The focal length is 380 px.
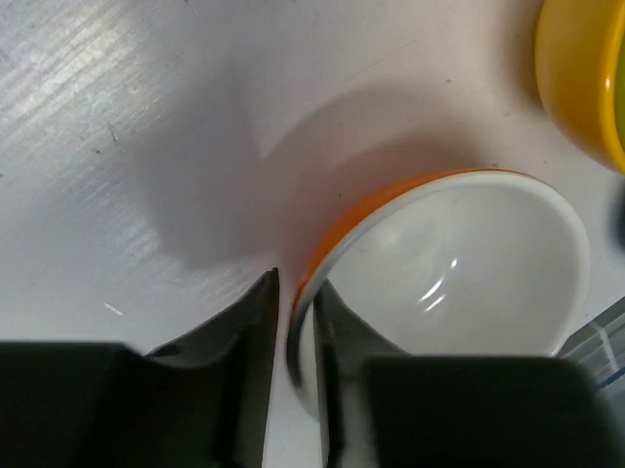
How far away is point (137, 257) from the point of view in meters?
0.150

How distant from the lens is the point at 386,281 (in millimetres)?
183

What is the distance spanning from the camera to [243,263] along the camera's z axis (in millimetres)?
165

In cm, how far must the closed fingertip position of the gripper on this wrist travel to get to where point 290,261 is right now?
2.4

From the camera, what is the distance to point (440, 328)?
7.38 inches

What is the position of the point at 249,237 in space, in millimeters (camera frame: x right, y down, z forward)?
(-26, 0, 161)

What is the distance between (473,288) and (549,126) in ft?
0.282

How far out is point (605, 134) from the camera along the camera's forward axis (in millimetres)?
114

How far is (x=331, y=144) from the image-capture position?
0.154 metres

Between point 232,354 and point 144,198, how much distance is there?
92 mm

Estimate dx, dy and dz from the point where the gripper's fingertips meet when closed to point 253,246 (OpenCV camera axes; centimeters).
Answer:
(-1.9, -1.4, 1.4)

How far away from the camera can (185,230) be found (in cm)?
15.1

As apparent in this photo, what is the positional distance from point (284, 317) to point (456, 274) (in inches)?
3.37

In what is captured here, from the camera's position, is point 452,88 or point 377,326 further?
point 377,326

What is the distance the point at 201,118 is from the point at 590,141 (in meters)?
0.131

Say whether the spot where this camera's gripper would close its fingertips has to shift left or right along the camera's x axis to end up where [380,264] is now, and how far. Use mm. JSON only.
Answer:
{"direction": "right", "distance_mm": 38}

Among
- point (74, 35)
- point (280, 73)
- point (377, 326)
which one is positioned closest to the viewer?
point (74, 35)

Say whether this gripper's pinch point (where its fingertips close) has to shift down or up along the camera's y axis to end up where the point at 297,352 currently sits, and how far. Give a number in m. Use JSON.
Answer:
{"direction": "down", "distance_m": 0.022}

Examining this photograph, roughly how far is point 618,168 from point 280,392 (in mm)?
179

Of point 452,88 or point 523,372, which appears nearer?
point 523,372

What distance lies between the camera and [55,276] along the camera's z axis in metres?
0.144

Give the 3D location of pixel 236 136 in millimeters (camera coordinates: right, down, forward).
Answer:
(-27, -37, 141)

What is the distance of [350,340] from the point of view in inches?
3.23

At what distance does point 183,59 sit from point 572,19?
0.122 meters

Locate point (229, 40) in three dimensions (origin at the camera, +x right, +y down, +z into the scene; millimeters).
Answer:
(-27, -66, 127)

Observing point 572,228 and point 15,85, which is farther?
point 572,228

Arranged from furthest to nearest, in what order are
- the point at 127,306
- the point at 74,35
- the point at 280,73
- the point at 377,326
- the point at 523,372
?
1. the point at 377,326
2. the point at 127,306
3. the point at 280,73
4. the point at 74,35
5. the point at 523,372
